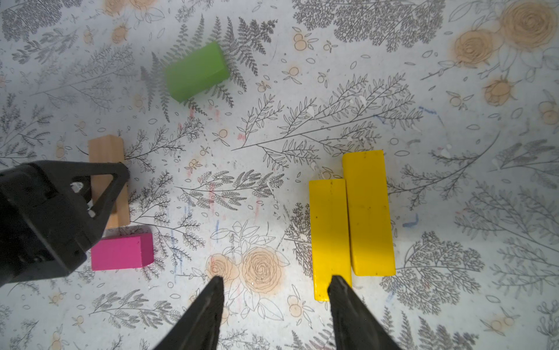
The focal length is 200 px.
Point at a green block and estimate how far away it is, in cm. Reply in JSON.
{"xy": [201, 71], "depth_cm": 18.9}
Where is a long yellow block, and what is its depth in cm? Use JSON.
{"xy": [329, 199], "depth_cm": 16.1}
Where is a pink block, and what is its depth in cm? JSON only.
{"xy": [127, 252], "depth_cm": 19.0}
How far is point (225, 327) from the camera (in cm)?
18.4
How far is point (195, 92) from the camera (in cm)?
20.3
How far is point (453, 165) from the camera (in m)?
0.16
